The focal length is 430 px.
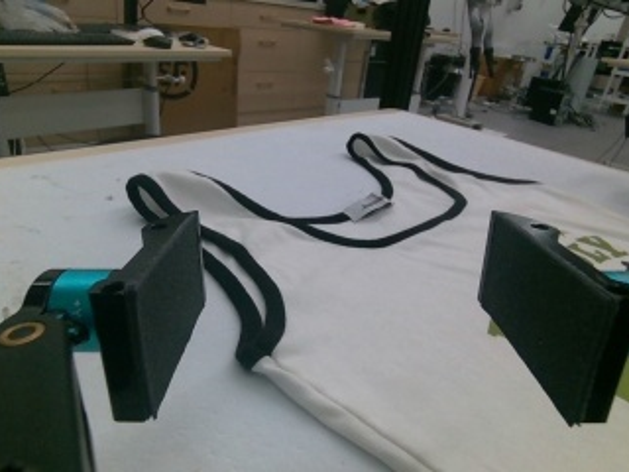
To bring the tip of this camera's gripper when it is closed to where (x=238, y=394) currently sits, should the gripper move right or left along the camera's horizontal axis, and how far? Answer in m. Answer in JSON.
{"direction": "left", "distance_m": 0.036}

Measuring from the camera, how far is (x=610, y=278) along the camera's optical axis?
0.08m

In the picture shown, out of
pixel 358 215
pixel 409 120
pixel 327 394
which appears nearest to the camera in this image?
pixel 327 394

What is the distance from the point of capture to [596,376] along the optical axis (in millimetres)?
71

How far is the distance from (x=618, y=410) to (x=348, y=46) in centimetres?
254.9

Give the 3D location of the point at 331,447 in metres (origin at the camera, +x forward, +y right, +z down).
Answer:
(0.145, 0.006, 0.072)

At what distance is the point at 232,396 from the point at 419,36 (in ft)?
4.69

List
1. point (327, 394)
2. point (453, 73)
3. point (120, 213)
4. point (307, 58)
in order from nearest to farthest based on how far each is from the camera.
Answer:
point (327, 394) → point (120, 213) → point (307, 58) → point (453, 73)

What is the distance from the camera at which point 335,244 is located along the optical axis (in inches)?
10.75

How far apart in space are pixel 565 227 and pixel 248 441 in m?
0.31

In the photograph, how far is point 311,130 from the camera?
0.52 metres

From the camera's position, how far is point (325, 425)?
152 mm

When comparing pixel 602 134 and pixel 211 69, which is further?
pixel 602 134

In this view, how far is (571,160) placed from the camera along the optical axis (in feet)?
1.81

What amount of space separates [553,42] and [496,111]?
71.0 centimetres

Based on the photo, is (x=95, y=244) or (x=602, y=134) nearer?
(x=95, y=244)

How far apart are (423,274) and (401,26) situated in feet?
4.25

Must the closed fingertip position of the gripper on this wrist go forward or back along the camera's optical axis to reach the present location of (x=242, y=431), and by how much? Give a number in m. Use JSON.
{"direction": "forward", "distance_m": 0.033}

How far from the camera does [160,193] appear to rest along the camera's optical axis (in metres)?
0.28

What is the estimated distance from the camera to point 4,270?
0.675 feet

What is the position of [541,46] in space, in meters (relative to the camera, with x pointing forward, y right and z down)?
(3.816, 2.019, -1.689)

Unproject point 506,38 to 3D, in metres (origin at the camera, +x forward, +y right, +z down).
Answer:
(3.824, 1.709, -1.764)

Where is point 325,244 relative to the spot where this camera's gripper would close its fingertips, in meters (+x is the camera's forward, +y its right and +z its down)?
(0.160, -0.001, 0.004)

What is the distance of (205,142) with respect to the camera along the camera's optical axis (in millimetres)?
429

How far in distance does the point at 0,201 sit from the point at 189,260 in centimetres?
24.8

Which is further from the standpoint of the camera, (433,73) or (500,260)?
(433,73)

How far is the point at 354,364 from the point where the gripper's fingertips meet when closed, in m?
0.09
